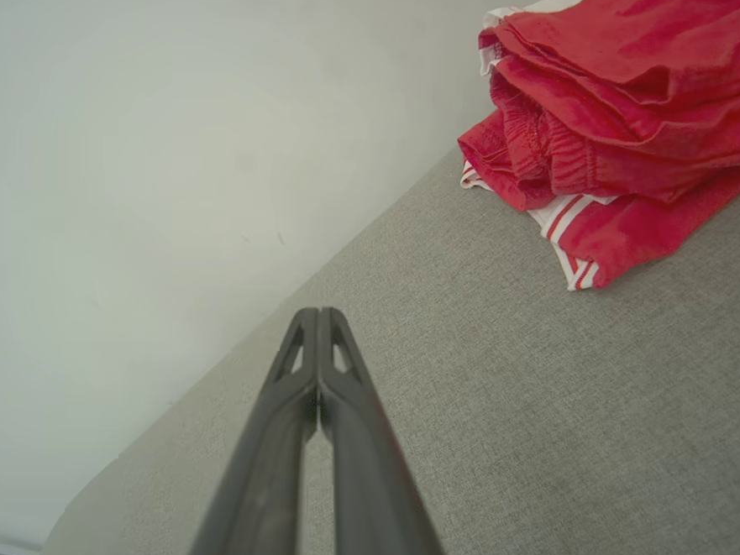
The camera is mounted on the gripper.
Operator: What is the depth value of the surface at (498, 554), in centimetres?
Robot: roughly 17.1 cm
Operator: Order the surface at (672, 157) and the surface at (244, 393) by distance to the camera: which is closest?
Robot: the surface at (672, 157)
Operator: Measure how much further back the surface at (547, 219) is relative to the surface at (677, 120). Report lengths in centimetres.
Robot: roughly 7.5 cm
Operator: the depth at the surface at (363, 115), in centimetres?
Robot: roughly 49.4 cm
Operator: Please tell me the depth of the surface at (10, 288) as seen from the camera. Report lengths in centimetres.
Robot: roughly 51.5 cm
Operator: The surface at (677, 120) is how far from the surface at (672, 157), in centimetres?
Robot: roughly 1.4 cm
Operator: What is the Euclidean distance between the surface at (498, 554) and the surface at (10, 288), in centimetres?
Robot: roughly 65.4 cm
